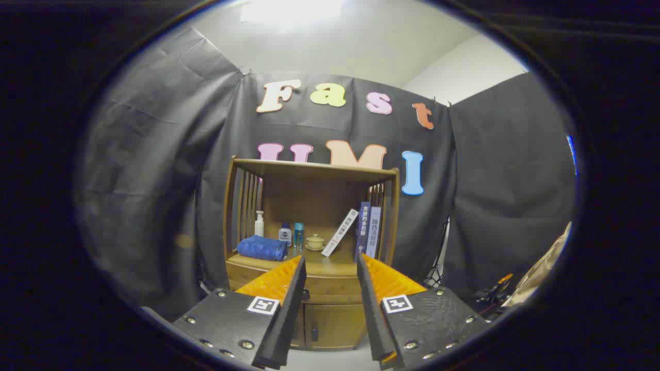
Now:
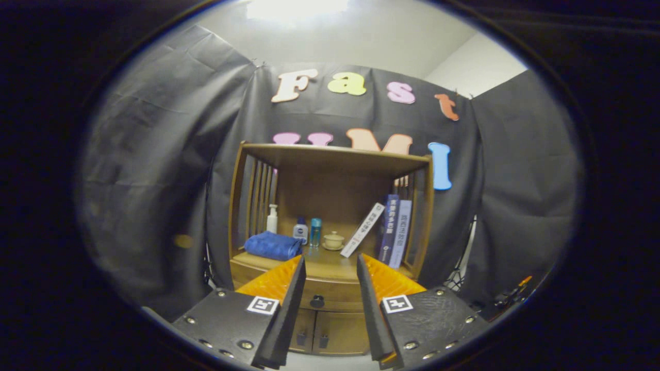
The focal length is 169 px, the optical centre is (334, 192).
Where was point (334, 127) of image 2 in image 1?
[315, 138]
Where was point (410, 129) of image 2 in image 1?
[385, 139]
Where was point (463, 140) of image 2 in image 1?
[437, 147]
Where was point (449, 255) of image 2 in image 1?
[425, 254]
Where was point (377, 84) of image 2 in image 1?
[357, 94]
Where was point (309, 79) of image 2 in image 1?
[293, 90]
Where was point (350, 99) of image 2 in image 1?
[330, 110]
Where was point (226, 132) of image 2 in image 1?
[213, 142]
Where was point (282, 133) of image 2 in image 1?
[266, 144]
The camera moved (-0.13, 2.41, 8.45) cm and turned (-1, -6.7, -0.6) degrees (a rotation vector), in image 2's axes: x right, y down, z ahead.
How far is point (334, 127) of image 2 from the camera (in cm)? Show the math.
Same point in image 1: (315, 138)
Lens distortion: too large to triangulate
Depth by eye ~ 82.0 cm
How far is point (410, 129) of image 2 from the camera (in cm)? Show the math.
Same point in image 1: (385, 139)
Lens distortion: too large to triangulate
Depth by eye ~ 83.2 cm
